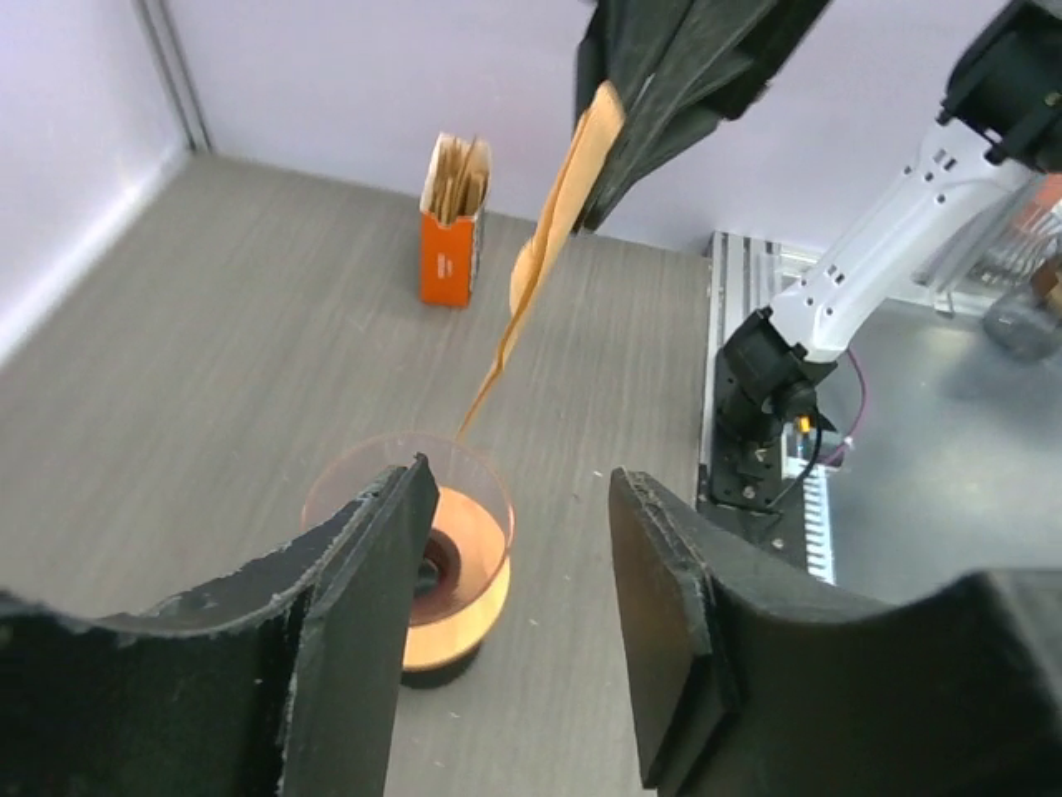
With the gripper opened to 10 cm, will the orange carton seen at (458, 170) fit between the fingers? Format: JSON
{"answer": true}

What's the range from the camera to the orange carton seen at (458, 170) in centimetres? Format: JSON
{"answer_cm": 68.2}

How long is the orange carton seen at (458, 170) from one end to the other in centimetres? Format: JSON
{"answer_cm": 18.0}

